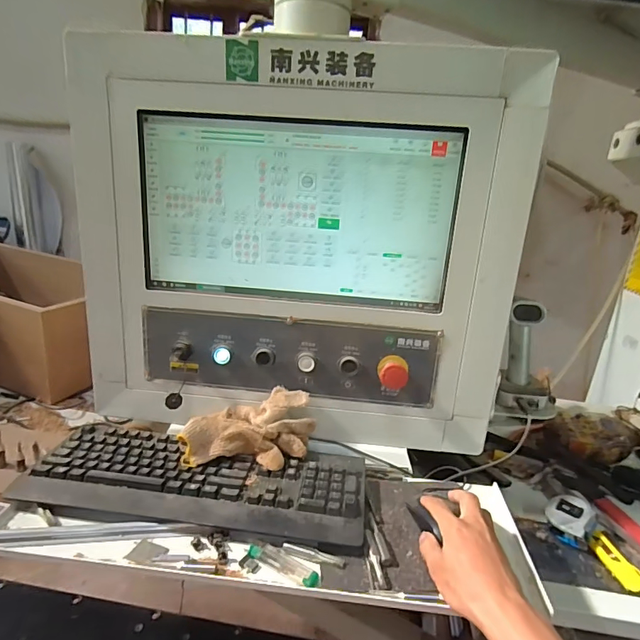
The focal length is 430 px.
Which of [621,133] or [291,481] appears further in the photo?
[621,133]

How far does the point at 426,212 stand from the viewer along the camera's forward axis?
0.590 metres

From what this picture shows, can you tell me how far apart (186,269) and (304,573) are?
1.417 ft

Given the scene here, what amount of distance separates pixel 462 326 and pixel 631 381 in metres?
0.962

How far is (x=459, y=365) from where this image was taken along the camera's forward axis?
63.8cm

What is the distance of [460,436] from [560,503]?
0.206 metres

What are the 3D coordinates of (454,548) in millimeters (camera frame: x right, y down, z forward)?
(143, 244, 460)

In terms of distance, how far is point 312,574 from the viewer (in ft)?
1.549

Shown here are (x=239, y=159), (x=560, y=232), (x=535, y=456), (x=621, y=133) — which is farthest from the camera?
(x=560, y=232)

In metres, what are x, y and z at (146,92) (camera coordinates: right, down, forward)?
(-0.227, -0.298, 0.566)

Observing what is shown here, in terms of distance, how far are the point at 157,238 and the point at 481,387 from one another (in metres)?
0.524

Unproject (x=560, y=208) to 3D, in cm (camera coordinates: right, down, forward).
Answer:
(131.0, -60.8, 235.0)

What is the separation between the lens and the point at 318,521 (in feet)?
1.716

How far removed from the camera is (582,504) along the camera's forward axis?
0.684m

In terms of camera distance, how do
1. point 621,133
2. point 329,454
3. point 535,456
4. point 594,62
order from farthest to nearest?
1. point 621,133
2. point 594,62
3. point 535,456
4. point 329,454

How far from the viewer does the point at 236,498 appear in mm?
549

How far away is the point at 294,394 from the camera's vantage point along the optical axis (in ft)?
2.165

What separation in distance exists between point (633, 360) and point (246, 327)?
1.199 m

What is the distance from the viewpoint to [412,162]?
57.2cm

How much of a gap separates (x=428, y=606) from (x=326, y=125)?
0.579 metres

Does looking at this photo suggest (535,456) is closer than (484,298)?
No

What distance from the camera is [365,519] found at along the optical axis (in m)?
0.553
